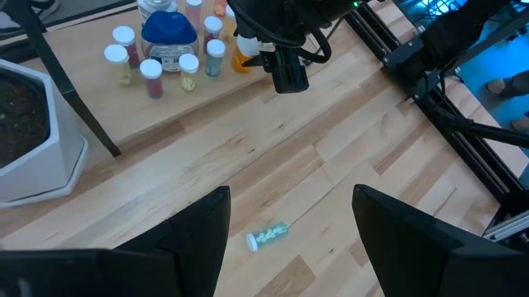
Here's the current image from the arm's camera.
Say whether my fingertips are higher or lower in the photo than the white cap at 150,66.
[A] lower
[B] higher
A
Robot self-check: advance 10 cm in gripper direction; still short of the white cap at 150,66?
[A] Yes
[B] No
A
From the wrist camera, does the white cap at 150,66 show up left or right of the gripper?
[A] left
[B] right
A
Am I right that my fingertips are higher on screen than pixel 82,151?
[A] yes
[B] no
B
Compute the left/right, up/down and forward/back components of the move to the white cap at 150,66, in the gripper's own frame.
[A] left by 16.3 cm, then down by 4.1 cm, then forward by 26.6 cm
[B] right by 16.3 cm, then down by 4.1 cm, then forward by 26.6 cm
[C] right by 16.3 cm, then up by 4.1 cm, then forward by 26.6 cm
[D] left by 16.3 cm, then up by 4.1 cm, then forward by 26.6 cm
D
